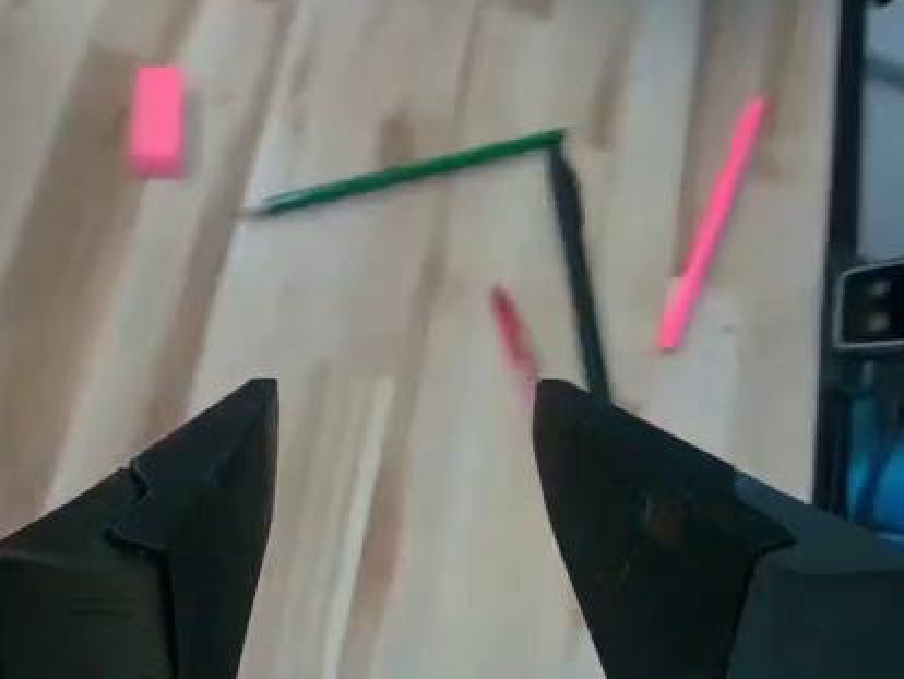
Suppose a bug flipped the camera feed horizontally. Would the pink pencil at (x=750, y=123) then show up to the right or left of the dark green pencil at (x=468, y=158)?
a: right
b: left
b

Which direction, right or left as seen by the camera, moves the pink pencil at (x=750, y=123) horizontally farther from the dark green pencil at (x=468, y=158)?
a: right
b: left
a

